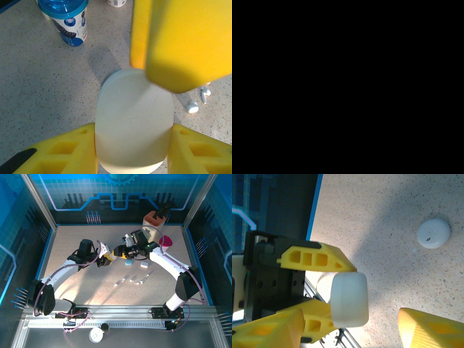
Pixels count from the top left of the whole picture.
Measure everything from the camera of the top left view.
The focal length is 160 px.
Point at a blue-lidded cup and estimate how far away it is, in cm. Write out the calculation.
Pixel: (65, 12)
Edges: (42, 12), (85, 14)
Size in pixels = √((85 - 42)² + (14 - 12)²) = 43 px
True size ≈ 8.1 cm
Depth = focal length × true size / size in pixels = 160 × 8.1 / 43 = 30.1 cm
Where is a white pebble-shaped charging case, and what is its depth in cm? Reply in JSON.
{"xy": [133, 118], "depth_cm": 7.6}
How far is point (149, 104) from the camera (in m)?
0.077
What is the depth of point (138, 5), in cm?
11.5
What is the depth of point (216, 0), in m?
0.031
